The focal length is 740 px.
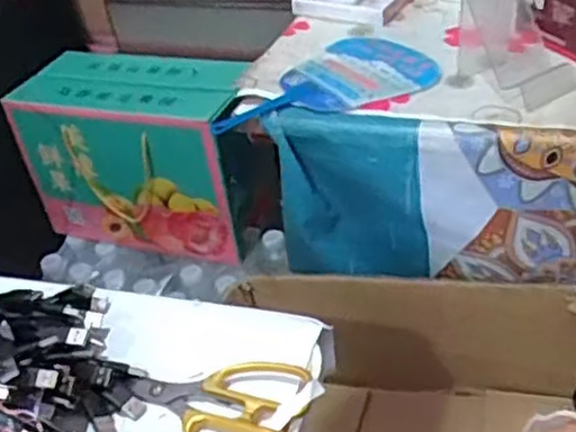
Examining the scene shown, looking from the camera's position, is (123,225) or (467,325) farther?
(123,225)

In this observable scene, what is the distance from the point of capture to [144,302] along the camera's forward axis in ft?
1.987

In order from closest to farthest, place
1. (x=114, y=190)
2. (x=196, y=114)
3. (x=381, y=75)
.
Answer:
1. (x=381, y=75)
2. (x=196, y=114)
3. (x=114, y=190)

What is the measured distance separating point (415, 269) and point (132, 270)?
43.5cm

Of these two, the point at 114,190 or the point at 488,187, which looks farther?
the point at 114,190

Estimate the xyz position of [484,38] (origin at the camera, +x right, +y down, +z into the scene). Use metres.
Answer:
(0.222, -0.200, 0.834)

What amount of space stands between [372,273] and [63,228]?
0.531 metres

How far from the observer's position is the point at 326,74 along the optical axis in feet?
2.669

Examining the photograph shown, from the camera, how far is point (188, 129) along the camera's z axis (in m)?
0.937

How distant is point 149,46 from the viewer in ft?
3.722

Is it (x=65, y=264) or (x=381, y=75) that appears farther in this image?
(x=65, y=264)

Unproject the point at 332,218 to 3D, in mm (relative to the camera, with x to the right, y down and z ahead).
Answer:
(51, 3, 845)

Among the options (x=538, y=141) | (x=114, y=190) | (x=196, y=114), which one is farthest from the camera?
(x=114, y=190)

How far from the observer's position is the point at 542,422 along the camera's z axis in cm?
28.1

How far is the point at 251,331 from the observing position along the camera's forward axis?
563 millimetres

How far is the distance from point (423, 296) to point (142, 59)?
1.815 ft

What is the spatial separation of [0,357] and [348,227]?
457 mm

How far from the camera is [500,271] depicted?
0.800m

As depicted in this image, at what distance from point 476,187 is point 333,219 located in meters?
0.179

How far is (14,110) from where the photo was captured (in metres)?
1.032

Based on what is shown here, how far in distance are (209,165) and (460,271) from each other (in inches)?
13.60

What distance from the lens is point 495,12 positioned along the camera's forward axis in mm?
802

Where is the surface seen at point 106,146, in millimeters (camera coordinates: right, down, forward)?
(-243, -93, 1007)
